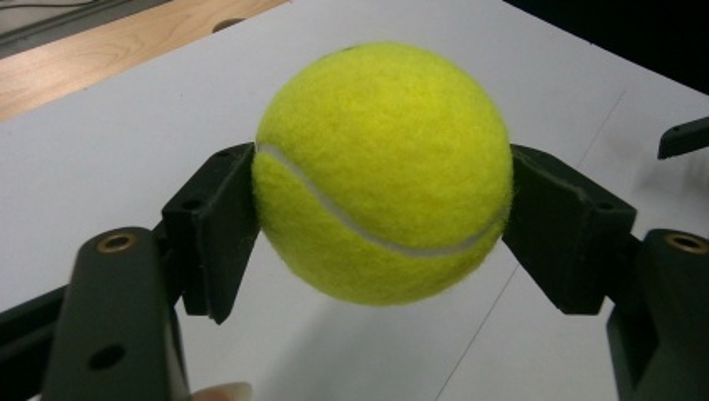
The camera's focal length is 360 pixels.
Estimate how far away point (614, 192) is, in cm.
26.3
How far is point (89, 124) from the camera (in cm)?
23.8
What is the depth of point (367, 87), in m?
0.08
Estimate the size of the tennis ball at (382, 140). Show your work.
Physical size ≈ 6.6 cm
Edges: (382, 44), (382, 304)
Size in pixels = 304 - 44 = 260 px
